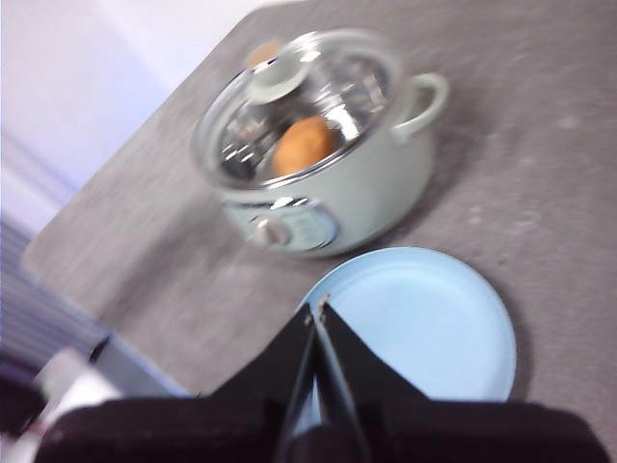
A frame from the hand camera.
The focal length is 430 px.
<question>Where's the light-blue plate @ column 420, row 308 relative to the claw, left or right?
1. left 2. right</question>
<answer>2.</answer>
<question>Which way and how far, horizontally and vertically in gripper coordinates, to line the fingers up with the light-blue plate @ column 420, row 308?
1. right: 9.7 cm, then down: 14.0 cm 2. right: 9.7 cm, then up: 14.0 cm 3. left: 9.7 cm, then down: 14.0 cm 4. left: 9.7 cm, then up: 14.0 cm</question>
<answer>1.</answer>
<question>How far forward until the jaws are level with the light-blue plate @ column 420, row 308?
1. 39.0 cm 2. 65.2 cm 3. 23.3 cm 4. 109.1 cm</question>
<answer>3.</answer>
